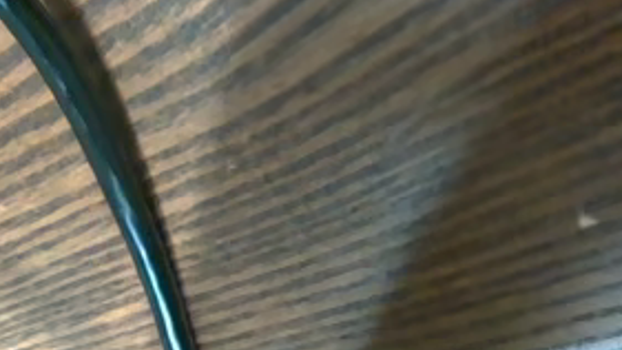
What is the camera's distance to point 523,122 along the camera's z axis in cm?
7.5

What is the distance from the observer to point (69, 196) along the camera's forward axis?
97 millimetres

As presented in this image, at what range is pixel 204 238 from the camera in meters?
0.094

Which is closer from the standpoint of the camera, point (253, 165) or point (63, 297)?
point (253, 165)

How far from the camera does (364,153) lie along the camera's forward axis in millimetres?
81

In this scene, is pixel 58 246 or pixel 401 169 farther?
pixel 58 246

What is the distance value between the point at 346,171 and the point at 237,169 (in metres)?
0.013

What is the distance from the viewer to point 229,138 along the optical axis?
85mm

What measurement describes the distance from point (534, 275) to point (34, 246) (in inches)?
2.76

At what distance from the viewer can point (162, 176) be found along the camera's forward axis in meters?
0.090

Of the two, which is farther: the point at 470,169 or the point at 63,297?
the point at 63,297

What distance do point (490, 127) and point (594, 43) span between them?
1.2cm

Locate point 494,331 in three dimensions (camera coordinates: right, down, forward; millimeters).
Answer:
(22, 19, 89)

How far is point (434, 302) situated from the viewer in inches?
3.51

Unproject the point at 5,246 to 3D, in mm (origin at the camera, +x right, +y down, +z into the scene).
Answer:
(-48, 11, 107)

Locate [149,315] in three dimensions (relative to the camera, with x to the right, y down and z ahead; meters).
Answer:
(-0.025, 0.021, 0.105)

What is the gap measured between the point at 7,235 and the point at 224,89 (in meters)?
0.047

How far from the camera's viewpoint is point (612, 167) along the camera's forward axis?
75mm

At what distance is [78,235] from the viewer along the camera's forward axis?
10.1 centimetres
